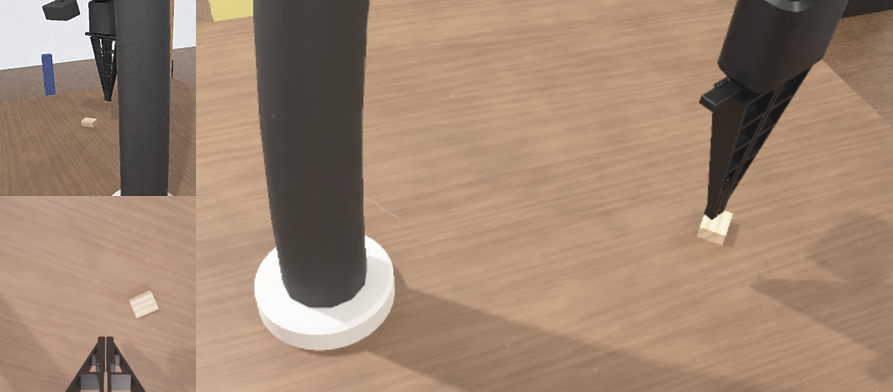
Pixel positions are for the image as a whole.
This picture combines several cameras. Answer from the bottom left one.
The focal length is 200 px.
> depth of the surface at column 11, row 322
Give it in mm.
Its depth is about 244 millimeters.
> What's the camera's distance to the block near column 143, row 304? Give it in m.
Close to 0.220 meters.
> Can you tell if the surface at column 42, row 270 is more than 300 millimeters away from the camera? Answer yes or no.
No.
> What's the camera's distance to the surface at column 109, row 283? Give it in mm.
226 millimeters, roughly.
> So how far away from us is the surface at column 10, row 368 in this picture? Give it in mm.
Close to 262 millimeters.
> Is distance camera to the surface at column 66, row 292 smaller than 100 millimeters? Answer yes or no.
No.
